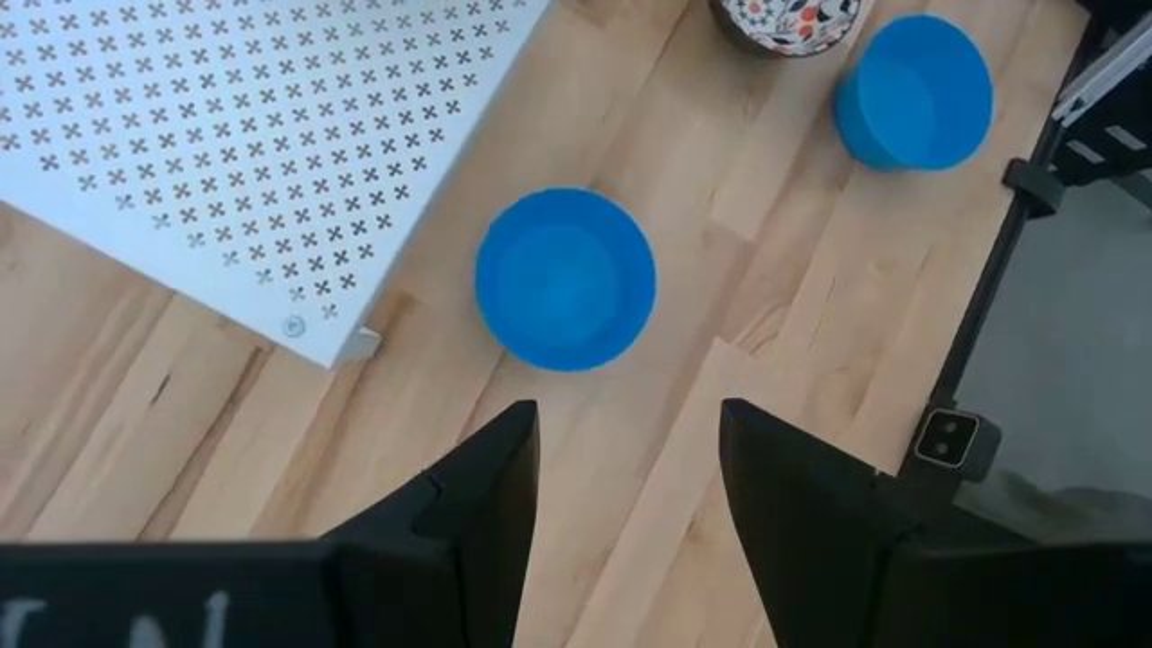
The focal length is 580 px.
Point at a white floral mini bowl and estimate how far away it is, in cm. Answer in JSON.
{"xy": [785, 27], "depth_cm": 45.4}
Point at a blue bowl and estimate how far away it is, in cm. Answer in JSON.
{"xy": [566, 263], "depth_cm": 42.3}
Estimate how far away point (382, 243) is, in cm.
27.0
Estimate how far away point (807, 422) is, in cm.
46.5
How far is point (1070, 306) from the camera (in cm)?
55.3
